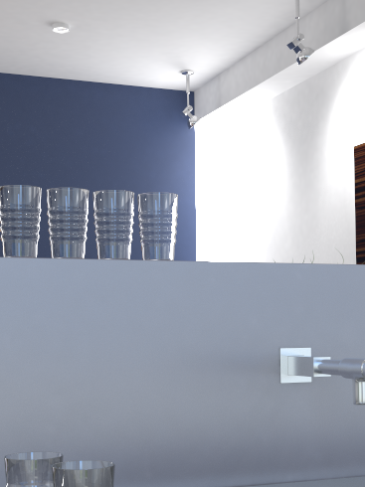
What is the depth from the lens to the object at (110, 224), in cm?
151.6
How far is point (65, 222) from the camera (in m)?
1.450
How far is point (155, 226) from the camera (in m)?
1.510
